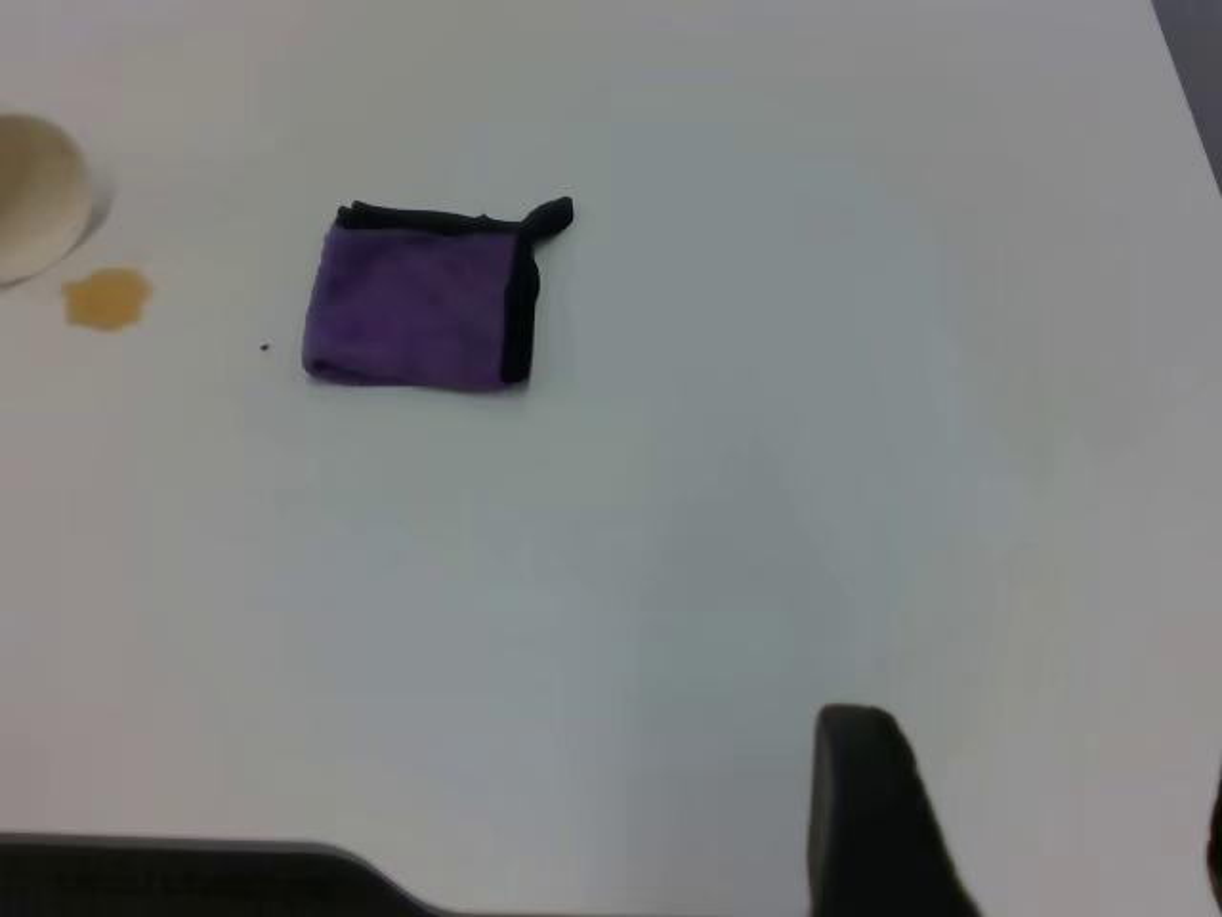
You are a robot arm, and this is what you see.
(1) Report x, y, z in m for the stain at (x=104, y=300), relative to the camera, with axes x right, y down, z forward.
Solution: (-0.253, -0.085, 0.597)
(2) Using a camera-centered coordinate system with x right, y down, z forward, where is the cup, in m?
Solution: (-0.294, -0.156, 0.620)
